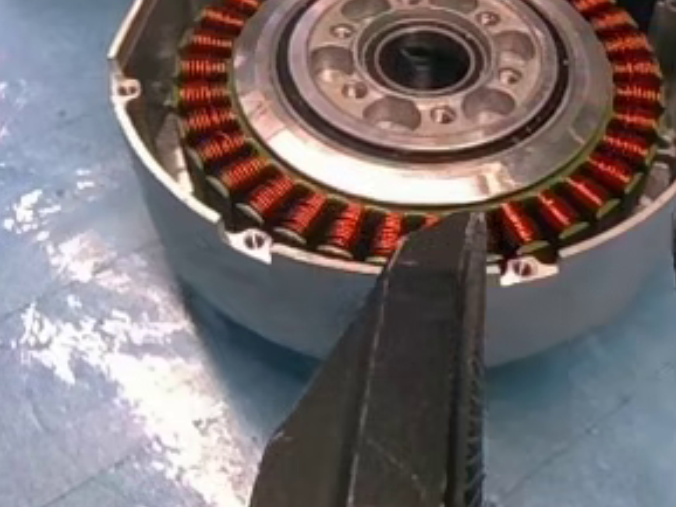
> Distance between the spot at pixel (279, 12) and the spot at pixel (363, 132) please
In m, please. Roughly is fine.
0.03 meters
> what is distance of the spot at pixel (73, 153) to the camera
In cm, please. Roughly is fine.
18 centimeters
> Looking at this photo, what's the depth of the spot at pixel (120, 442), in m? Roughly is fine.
0.15 meters
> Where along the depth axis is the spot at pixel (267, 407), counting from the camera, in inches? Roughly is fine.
6 inches
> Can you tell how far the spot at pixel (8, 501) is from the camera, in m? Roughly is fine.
0.14 meters
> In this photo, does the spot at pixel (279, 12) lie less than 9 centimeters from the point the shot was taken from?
no
